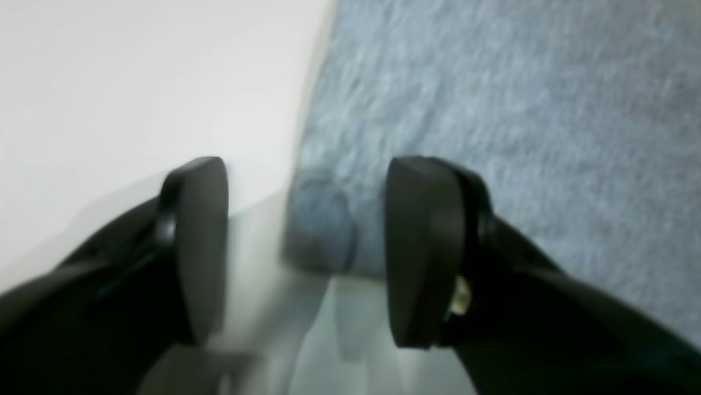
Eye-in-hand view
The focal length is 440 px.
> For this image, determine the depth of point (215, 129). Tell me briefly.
It's 12.3 cm away.
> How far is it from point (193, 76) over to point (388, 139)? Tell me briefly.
Around 6.4 cm, point to point.
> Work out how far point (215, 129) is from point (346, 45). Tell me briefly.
approx 5.1 cm
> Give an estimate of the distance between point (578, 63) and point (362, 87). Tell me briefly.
About 10.2 cm apart.
